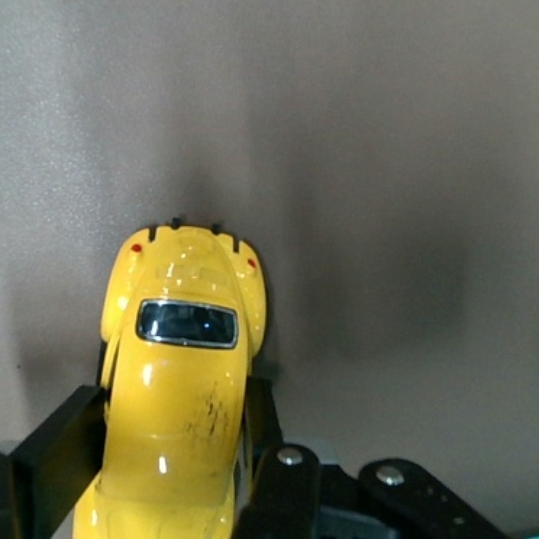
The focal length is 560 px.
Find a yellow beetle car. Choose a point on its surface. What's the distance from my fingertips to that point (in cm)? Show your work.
Where the fingertips would meet: pixel (169, 409), depth: about 16.4 cm
Yellow beetle car: pixel (181, 322), depth: about 14.5 cm
Ahead = object depth - fingertip depth = 14.5 - 16.4 = -1.9 cm
Right of the fingertips: about 0.5 cm
Down from the fingertips: about -3.0 cm
Distance = sqrt(ahead^2 + right^2 + down^2) = sqrt((-1.9)^2 + 0.5^2 + (-3.0)^2) = 3.6 cm
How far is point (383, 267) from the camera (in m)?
0.172
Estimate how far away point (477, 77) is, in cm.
16.7
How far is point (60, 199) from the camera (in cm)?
16.6
